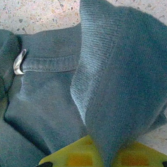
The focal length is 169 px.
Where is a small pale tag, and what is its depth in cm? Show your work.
Position in the image: (19, 61)
Edges: (18, 74), (20, 52)
Size in pixels = √((20 − 18)² + (74 − 52)²) = 22 px
True size ≈ 2.1 cm
Depth = focal length × true size / size in pixels = 169 × 2.1 / 22 = 16.1 cm
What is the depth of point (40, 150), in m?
0.145
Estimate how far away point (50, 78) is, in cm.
14.0
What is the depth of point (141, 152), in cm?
7.0
